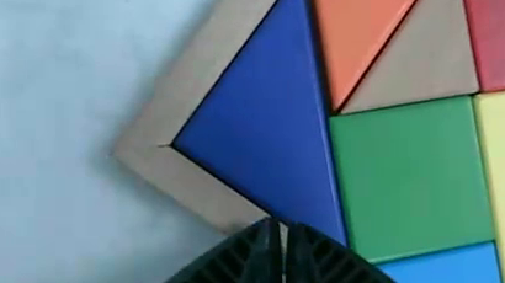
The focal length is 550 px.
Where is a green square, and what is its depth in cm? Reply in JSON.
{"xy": [408, 159], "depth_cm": 13.1}
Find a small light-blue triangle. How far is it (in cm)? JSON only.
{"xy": [457, 282], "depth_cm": 13.1}
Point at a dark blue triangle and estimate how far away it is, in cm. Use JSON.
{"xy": [258, 131], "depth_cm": 12.8}
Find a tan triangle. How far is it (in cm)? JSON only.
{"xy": [425, 63], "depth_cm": 13.0}
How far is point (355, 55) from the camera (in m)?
0.129
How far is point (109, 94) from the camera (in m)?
0.126
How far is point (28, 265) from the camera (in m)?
0.122
